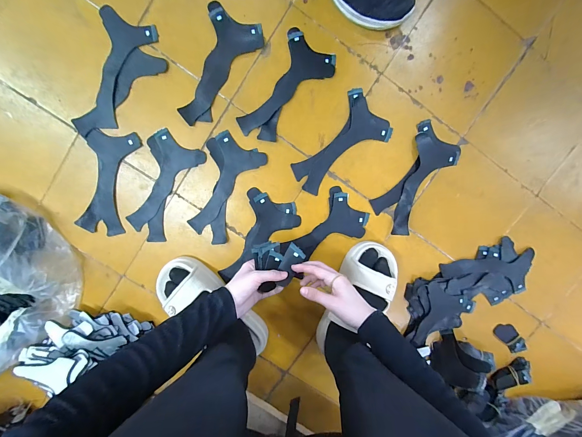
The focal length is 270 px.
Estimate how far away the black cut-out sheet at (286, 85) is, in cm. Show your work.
Edge pixels: (303, 33), (244, 134)
True size ≈ 21.5 cm
Size in pixels = √((303 − 244)² + (134 − 33)²) = 117 px
Depth = focal length × true size / size in pixels = 270 × 21.5 / 117 = 49.6 cm
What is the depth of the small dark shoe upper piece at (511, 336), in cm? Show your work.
Edge pixels: (497, 324), (523, 351)
True size ≈ 8.2 cm
Size in pixels = √((523 − 497)² + (351 − 324)²) = 37 px
Depth = focal length × true size / size in pixels = 270 × 8.2 / 37 = 59.8 cm
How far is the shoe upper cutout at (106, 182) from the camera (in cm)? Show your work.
Edge pixels: (120, 136), (109, 236)
True size ≈ 18.9 cm
Size in pixels = √((120 − 109)² + (236 − 136)²) = 101 px
Depth = focal length × true size / size in pixels = 270 × 18.9 / 101 = 50.5 cm
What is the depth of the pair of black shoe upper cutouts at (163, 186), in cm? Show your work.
Edge pixels: (196, 149), (149, 242)
True size ≈ 20.0 cm
Size in pixels = √((196 − 149)² + (242 − 149)²) = 104 px
Depth = focal length × true size / size in pixels = 270 × 20.0 / 104 = 51.9 cm
